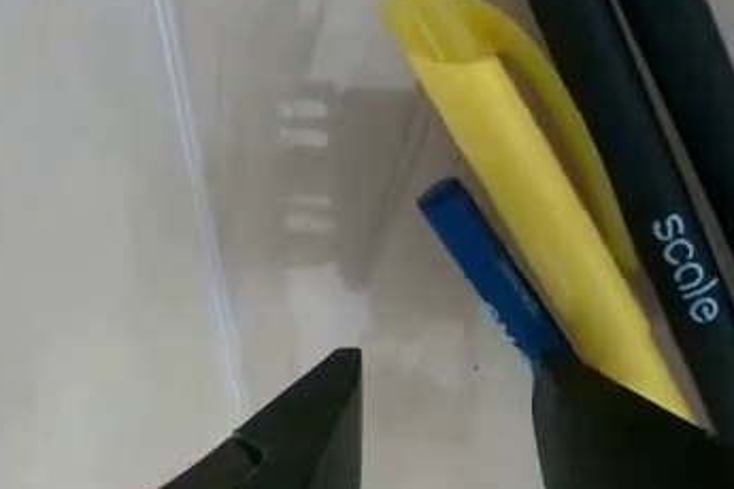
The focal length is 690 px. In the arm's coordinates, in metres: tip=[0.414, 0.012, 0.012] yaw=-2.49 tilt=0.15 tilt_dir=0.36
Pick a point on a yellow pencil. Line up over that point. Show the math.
Yellow pencil: at (535, 190)
Spot straight below the gripper: (461, 334)
Offset right in the image ≈ 0.009 m
Offset up in the image ≈ 0.031 m
Image right, in the arm's axes = (cos(yaw), sin(yaw)) = (cos(-2.49), sin(-2.49)) = (-0.795, -0.606)
Image up, in the arm's axes = (-sin(yaw), cos(yaw)) = (0.606, -0.795)
Move = offset right · image right + offset up · image up = 0.009 · (-0.795, -0.606) + 0.031 · (0.606, -0.795) = (0.012, -0.030) m
New position = tip + move = (0.414, 0.012) + (0.012, -0.030) = (0.426, -0.018) m
Length of the move = √(0.012² + (-0.030)²) = 0.032 m
Lined up already (within 0.02 m)? 0.032 ≥ 0.02, so no
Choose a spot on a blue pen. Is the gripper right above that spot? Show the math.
Blue pen: at (486, 279)
Spot straight below the gripper: (461, 334)
Offset right in the image ≈ 0.004 m
Offset up in the image ≈ 0.016 m
Image right, in the arm's axes = (cos(yaw), sin(yaw)) = (cos(-2.49), sin(-2.49)) = (-0.795, -0.606)
Image up, in the arm's axes = (-sin(yaw), cos(yaw)) = (0.606, -0.795)
Move = offset right · image right + offset up · image up = 0.004 · (-0.795, -0.606) + 0.016 · (0.606, -0.795) = (0.007, -0.015) m
New position = tip + move = (0.414, 0.012) + (0.007, -0.015) = (0.421, -0.003) m
Length of the move = √(0.007² + (-0.015)²) = 0.017 m
Lined up (within 0.02 m)? 0.017 < 0.02, so yes
